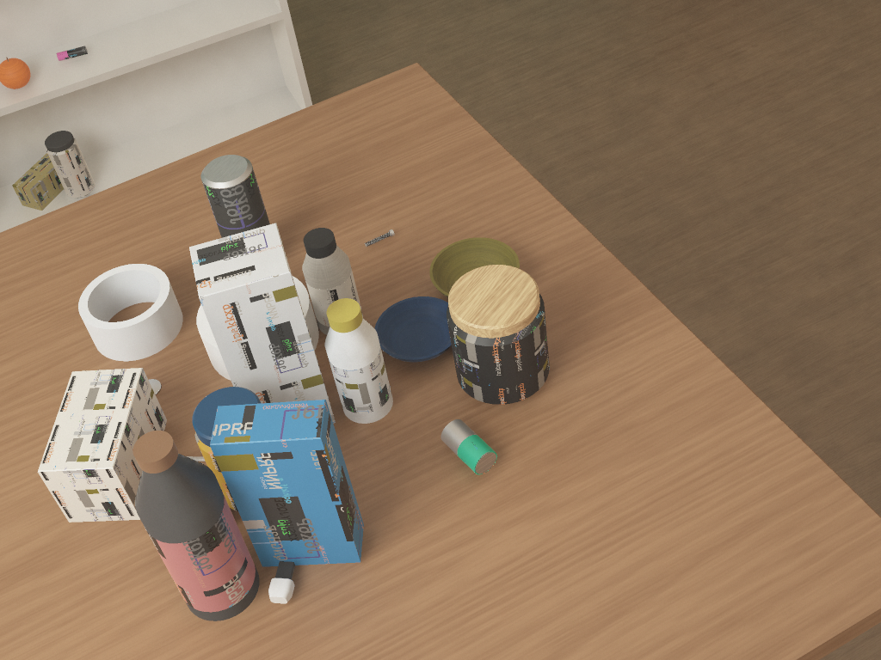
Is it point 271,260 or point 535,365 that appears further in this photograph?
point 535,365

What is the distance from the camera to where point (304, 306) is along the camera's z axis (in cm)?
114.7

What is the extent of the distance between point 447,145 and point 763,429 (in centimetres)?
53.8

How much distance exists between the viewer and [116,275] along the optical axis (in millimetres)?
1218

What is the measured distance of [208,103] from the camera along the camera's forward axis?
114.21 inches

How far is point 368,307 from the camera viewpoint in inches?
47.38

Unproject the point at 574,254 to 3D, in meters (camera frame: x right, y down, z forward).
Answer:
(0.141, -0.079, 1.219)

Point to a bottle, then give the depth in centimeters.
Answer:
(357,363), 103.6 centimeters

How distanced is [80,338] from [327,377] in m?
0.28

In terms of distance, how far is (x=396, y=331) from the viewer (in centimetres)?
116.7

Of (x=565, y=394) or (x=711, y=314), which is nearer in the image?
(x=565, y=394)

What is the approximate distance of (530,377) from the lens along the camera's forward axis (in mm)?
1068

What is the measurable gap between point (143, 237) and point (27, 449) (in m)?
0.30

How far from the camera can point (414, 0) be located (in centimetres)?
320.3

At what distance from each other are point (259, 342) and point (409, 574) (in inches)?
9.30

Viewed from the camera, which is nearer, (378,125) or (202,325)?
(202,325)

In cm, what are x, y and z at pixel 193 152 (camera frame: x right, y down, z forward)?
(-59.9, -43.0, 281.0)

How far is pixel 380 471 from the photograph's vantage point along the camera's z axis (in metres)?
1.05
